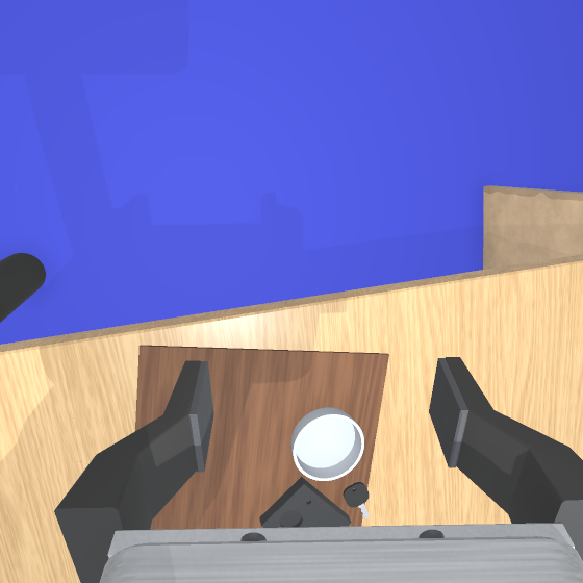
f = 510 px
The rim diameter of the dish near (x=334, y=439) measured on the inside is 67 mm.
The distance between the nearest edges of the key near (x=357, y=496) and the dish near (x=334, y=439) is 30 mm.
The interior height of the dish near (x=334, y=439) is 16 mm.
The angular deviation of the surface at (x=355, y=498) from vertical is 90 deg.
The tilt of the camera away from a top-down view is 18 deg.
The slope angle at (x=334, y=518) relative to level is 1 deg.
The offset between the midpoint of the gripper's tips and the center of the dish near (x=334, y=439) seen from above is 227 mm.
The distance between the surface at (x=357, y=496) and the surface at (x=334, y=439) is 74 mm.
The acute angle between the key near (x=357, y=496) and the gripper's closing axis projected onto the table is 68 deg.
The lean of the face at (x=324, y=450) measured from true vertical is 90 deg.
